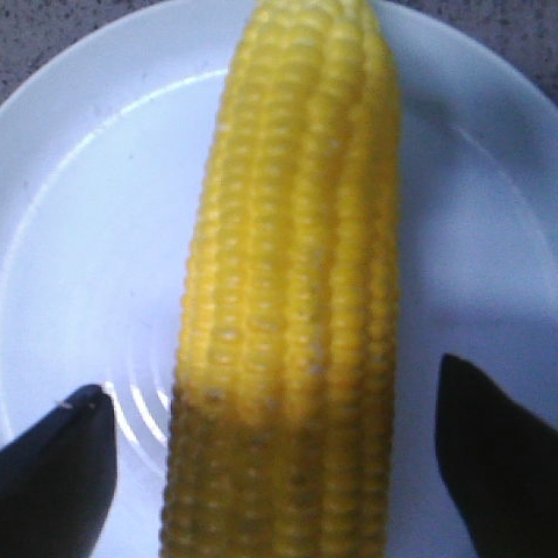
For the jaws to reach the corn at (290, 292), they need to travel 0.1 centimeters right, 2.8 centimeters up and 0.1 centimeters forward.
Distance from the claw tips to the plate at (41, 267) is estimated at 9.2 centimeters.
